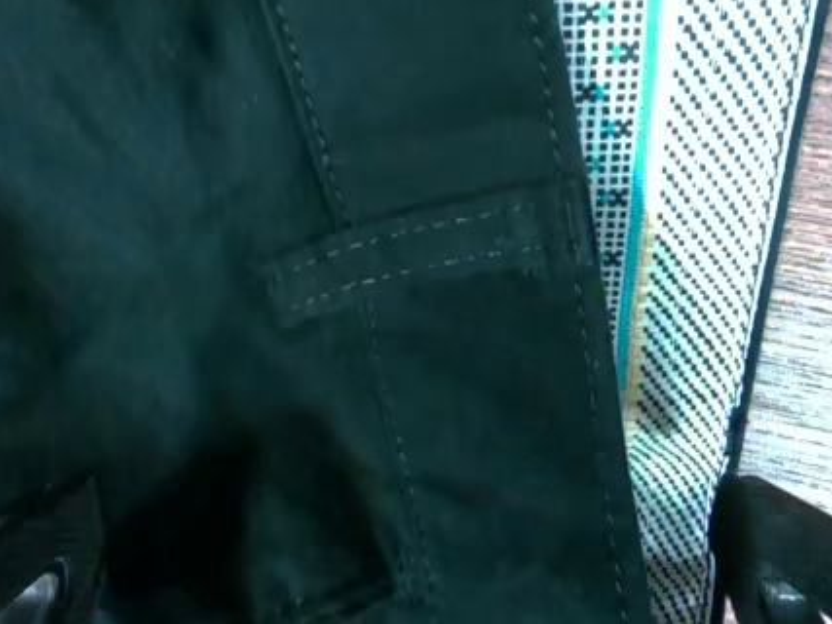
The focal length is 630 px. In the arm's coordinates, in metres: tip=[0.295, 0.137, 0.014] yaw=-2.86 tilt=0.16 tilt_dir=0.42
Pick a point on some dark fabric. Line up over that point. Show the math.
Dark fabric: at (141, 108)
Where the gripper would land: (433, 450)
Gap right in the image ≈ -0.048 m
Gap up in the image ≈ 0.052 m
Image right, in the arm's axes = (cos(yaw), sin(yaw)) = (cos(-2.86), sin(-2.86)) = (-0.961, -0.278)
Image up, in the arm's axes = (-sin(yaw), cos(yaw)) = (0.278, -0.961)
Move = gap right × image right + gap up × image up = -0.048 × (-0.961, -0.278) + 0.052 × (0.278, -0.961) = (0.061, -0.037) m
New position = tip + move = (0.295, 0.137) + (0.061, -0.037) = (0.356, 0.100) m
Distance to move = √(0.061² + (-0.037)²) = 0.071 m
Lined up already (within 0.02 m)? 0.071 ≥ 0.02, so no
